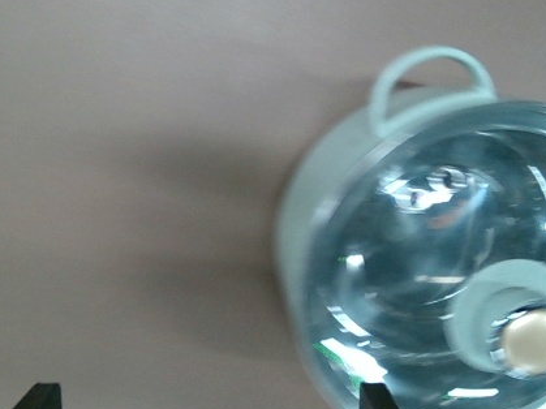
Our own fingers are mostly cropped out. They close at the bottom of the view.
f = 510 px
distance from fingertips to the lid:
18.3cm
